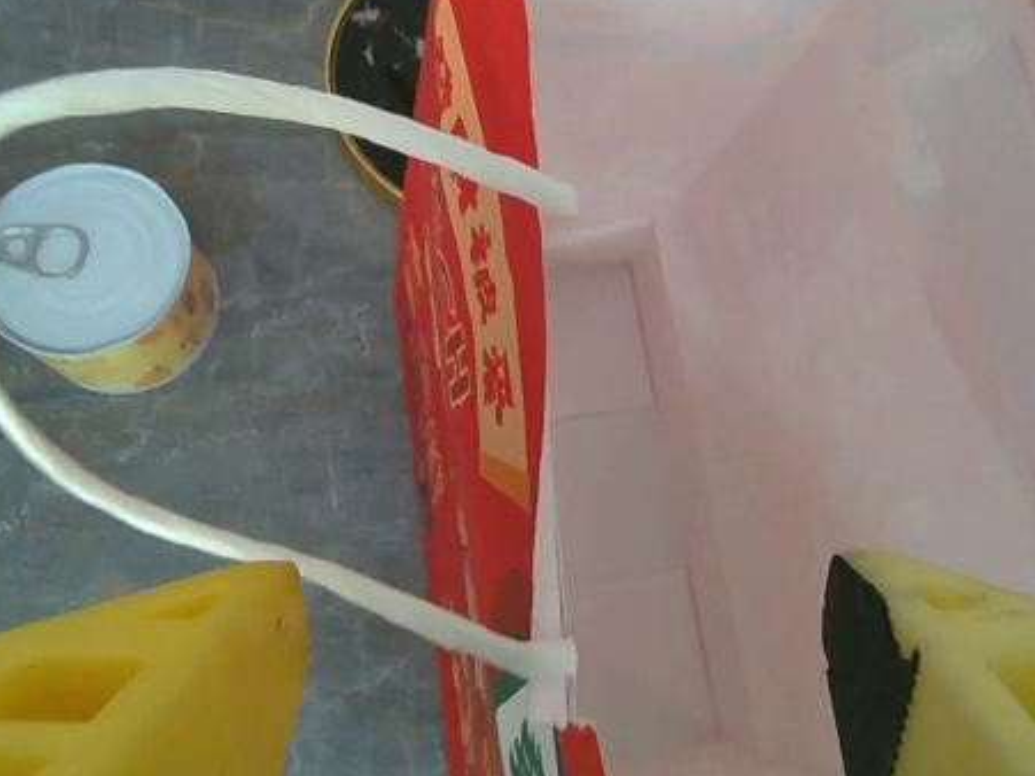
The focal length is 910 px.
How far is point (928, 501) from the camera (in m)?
0.23
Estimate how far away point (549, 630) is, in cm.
12.6
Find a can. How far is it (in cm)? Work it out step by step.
Location: (90, 276)
Endpoints: (43, 361), (157, 187)
Span in the image = √((157 − 43)² + (361 − 187)²) = 208 px
Physical span ≈ 7.4 cm
Depth = focal length × physical span / span in the image = 910 × 7.4 / 208 = 32.4 cm
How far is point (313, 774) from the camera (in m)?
0.34
